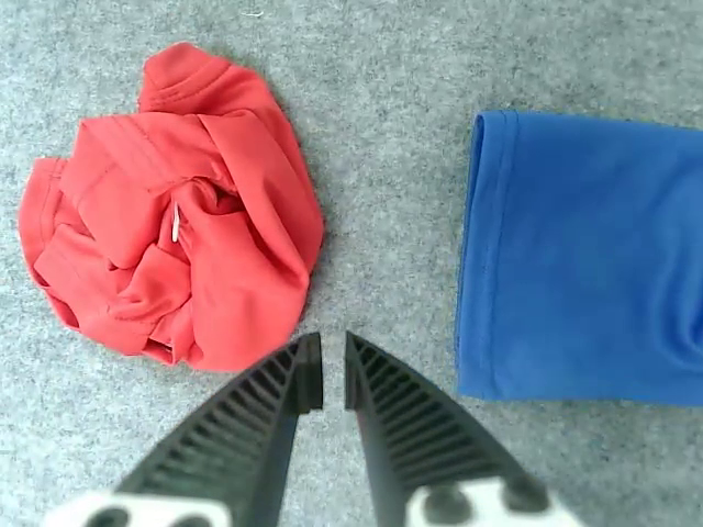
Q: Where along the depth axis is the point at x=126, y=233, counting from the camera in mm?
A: 237
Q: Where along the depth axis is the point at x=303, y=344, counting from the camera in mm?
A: 126
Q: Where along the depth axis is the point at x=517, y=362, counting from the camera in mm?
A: 254
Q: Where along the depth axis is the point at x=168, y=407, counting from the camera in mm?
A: 280
